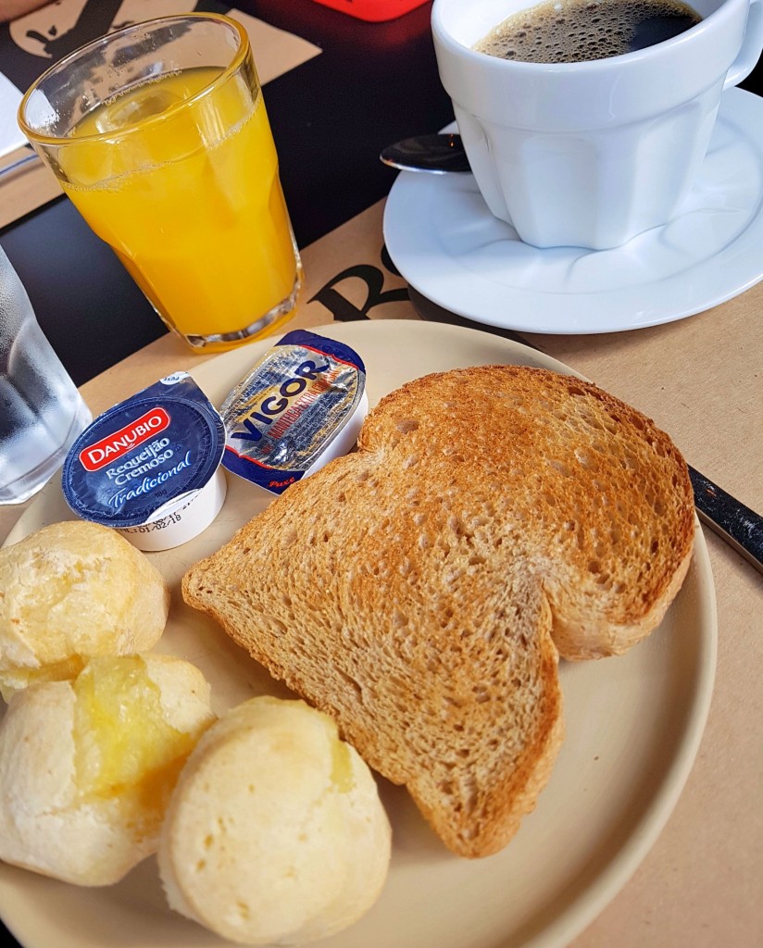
1. For a two-finger grasp, how wide is the toast slice at (459, 579) in m?
Roughly 0.108 m
2. What's the physical length of the glass of orange juice at (175, 172) in m?
Roughly 0.101 m
3. From where this photo was taken, how far away is the knife blade at (729, 517) in m?
Roughly 0.286 m
4. What gripper opening do I need for the glass of orange juice at (175, 172) in m?
Roughly 0.062 m
5. Looking at this photo, is the metal spoon at (428, 155) or the toast slice at (459, 579) farther from where the picture was taken?
The metal spoon
